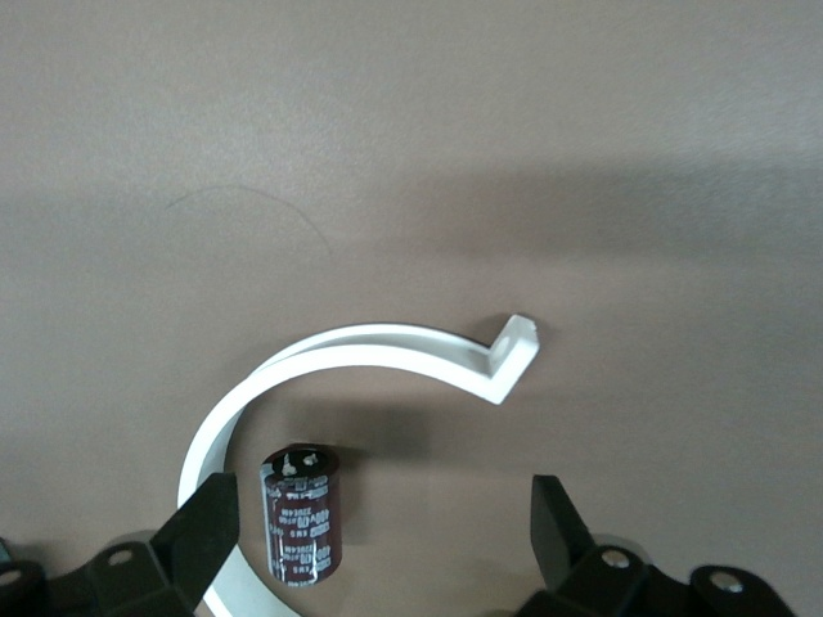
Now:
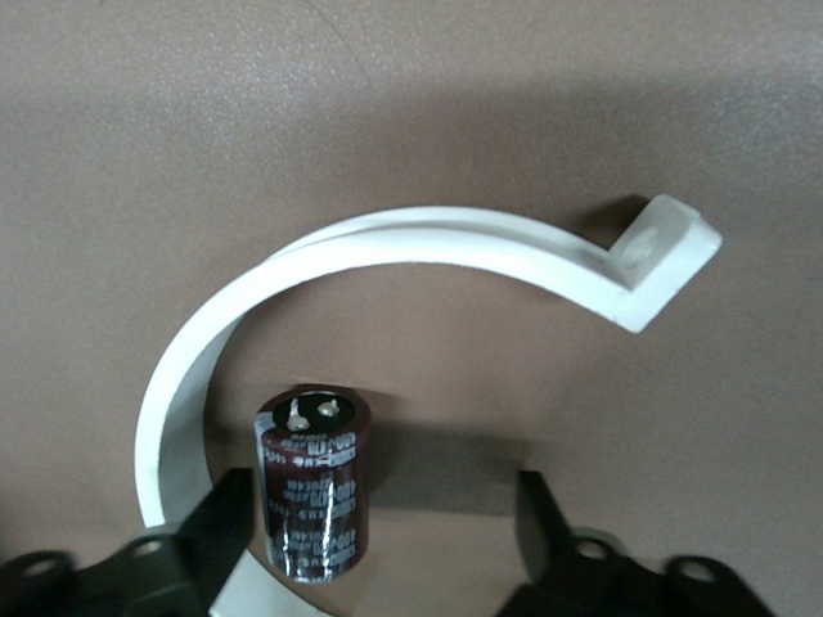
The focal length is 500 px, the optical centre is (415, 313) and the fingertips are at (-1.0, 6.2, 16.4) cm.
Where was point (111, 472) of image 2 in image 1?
[154, 514]
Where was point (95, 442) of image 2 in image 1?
[145, 492]
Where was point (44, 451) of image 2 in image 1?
[105, 500]
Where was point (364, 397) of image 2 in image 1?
[336, 451]
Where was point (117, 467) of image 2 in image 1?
[159, 510]
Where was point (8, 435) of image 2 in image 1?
[80, 488]
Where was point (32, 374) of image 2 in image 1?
[102, 442]
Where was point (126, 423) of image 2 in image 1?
[169, 477]
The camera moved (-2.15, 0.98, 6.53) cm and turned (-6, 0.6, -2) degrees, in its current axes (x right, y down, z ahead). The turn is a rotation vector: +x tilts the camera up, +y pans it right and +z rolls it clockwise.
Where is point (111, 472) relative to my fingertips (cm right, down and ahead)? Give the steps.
In image 1: (154, 514)
Lens distortion: small
Without the rotation = (154, 514) rotated by (6, -0.6, 2) degrees = (151, 447)
Parallax in x = 151 - 111 = 40 px
Pixels from centre = 151 - 415 = -264 px
Depth = (focal length * move right - pixels from centre * move ahead) / parallax = (500 * (-2.15) - (-264) * 6.53) / 40 = (-1075 - (-1723.92)) / 40 = 648.92 / 40 = 16.2 cm
Right of the camera ~ -10.0 cm
Down from the camera ~ 5.2 cm
From the fingertips = (right, down, depth) - fingertips = (-10.0, 5.2, 16.2) - (-1.0, 6.2, 16.4) = (-9.0, -1.0, -0.2) cm
Would closing now pinch that exact spot? no
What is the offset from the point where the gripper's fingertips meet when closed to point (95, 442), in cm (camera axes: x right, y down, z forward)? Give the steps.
In image 1: (145, 492)
Lens distortion: small
Without the rotation = (145, 492) rotated by (6, -0.6, 2) degrees = (141, 426)
Parallax in x = 141 - 95 = 46 px
Pixels from centre = 141 - 415 = -274 px
Depth = (focal length * move right - pixels from centre * move ahead) / parallax = (500 * (-2.15) - (-274) * 6.53) / 46 = (-1075 - (-1789.22)) / 46 = 714.22 / 46 = 15.5 cm
Right of the camera = (x - centre x) * depth / focal length = (95 - 415) * 15.5 / 500 = -9.9 cm
Down from the camera = (y - centre y) * depth / focal length = (442 - 313) * 15.5 / 500 = 4.0 cm
From the fingertips = (right, down, depth) - fingertips = (-9.9, 4.0, 15.5) - (-1.0, 6.2, 16.4) = (-8.9, -2.2, -0.9) cm
Would closing now pinch that exact spot? no
